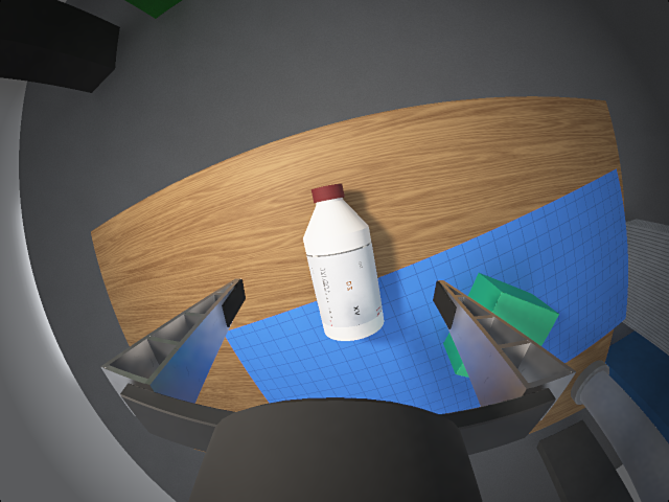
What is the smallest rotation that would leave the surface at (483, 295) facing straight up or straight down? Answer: About 90°
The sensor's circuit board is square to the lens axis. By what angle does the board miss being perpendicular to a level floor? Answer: About 75°
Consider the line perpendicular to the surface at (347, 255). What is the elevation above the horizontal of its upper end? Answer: About 69°
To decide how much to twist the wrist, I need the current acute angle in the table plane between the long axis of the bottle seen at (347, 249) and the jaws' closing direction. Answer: About 78°
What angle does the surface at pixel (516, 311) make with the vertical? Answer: About 90°
